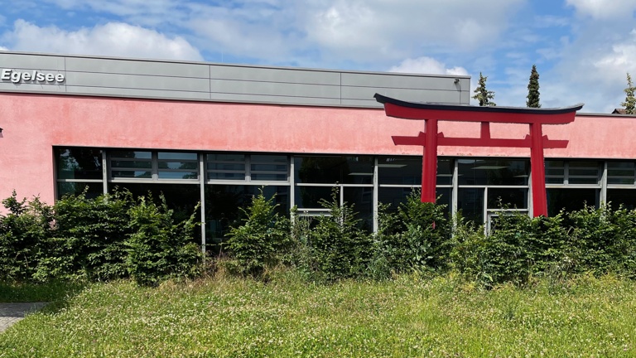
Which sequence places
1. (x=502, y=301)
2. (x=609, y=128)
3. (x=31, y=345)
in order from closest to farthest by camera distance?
1. (x=31, y=345)
2. (x=502, y=301)
3. (x=609, y=128)

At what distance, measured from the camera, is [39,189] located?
8.45 m

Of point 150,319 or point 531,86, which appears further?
point 531,86

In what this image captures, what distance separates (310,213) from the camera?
31.3ft

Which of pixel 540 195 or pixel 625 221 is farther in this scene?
pixel 540 195

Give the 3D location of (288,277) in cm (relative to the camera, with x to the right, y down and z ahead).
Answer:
(-58, 192, 723)

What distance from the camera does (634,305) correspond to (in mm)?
5820

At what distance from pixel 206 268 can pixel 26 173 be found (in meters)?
4.89

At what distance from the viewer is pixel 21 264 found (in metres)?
7.33

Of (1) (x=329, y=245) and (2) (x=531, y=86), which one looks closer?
(1) (x=329, y=245)

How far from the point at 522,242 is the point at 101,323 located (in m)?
7.25

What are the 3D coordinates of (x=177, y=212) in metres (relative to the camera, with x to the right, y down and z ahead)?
(-3.45, 0.82, 9.05)

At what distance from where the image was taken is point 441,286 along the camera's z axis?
668 cm

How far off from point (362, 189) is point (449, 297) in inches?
164

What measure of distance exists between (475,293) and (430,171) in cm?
285

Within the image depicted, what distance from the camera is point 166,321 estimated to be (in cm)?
525

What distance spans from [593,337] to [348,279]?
3881 millimetres

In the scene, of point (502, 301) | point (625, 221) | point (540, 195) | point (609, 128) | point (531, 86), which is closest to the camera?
point (502, 301)

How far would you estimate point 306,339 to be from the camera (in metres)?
4.61

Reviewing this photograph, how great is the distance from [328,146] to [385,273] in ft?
12.2

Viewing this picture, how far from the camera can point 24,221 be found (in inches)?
291

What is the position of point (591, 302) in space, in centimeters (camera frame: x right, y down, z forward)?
(442, 200, 595)

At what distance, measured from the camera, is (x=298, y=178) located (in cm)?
963
